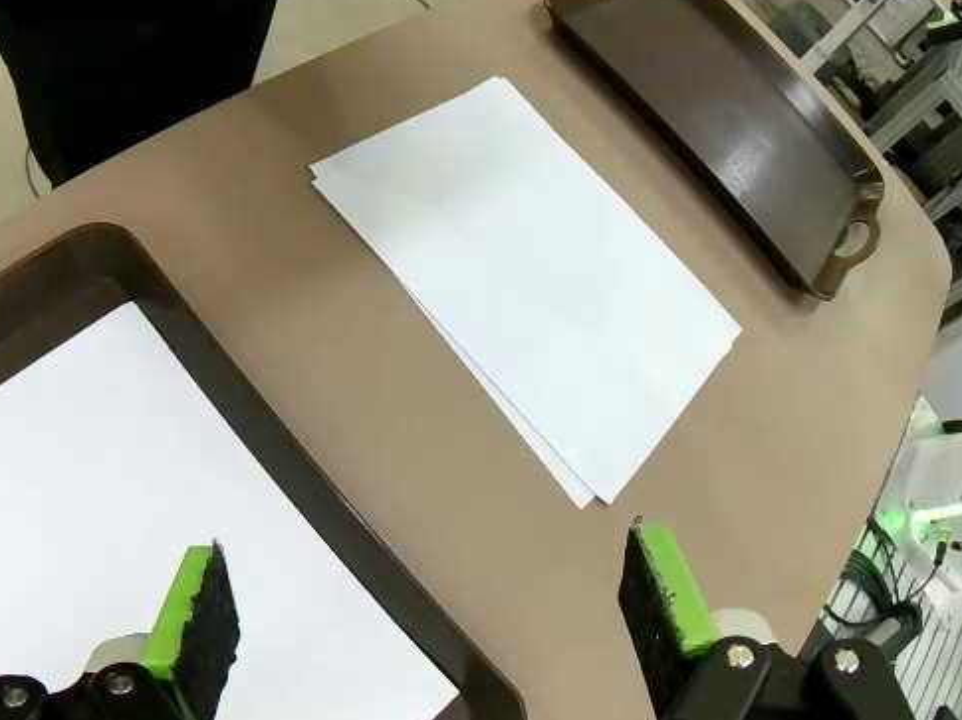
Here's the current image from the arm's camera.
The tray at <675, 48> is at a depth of 67.6cm.
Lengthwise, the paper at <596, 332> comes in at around 30.0cm.
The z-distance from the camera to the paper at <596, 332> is 50.2cm.
